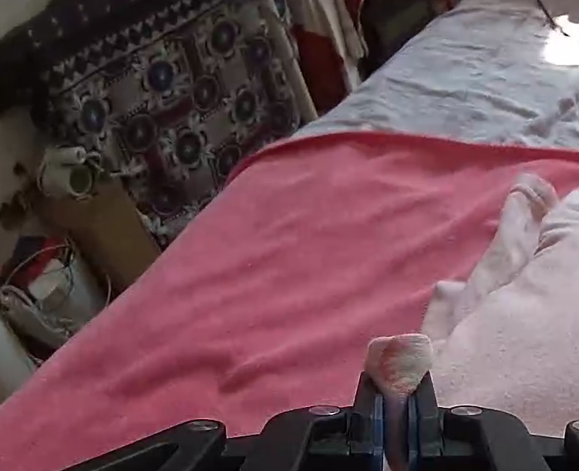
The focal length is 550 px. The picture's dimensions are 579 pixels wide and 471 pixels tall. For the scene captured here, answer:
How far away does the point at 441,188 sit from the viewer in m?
0.370

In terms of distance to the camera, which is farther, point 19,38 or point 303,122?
point 303,122

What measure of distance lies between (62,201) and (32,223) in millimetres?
146

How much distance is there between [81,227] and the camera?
3.847ft

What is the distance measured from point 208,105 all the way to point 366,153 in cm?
103.0

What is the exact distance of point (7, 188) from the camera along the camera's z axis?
1276 mm

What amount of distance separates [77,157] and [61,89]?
0.151 m

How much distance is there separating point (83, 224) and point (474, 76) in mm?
923

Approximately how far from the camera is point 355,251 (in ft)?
1.134

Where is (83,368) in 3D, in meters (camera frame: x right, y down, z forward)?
(-0.128, 0.078, 0.321)

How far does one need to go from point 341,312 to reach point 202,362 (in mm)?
82

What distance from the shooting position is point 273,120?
5.038 ft

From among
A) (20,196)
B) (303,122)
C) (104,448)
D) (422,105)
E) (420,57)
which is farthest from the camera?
(303,122)

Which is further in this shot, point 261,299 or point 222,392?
point 261,299

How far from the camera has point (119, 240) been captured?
1.197 meters

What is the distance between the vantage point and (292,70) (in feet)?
4.882

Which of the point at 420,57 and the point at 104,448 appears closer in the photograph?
the point at 104,448

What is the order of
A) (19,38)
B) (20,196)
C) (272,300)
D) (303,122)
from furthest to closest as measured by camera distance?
(303,122), (20,196), (19,38), (272,300)

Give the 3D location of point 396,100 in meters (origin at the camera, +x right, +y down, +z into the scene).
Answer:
(0.095, -0.123, 0.498)

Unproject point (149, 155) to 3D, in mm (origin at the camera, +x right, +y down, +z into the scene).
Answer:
(-334, -186, 1297)

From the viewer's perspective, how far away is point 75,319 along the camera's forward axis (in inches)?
45.11

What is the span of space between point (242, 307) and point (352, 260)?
0.072 meters

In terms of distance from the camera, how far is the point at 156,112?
1.282m
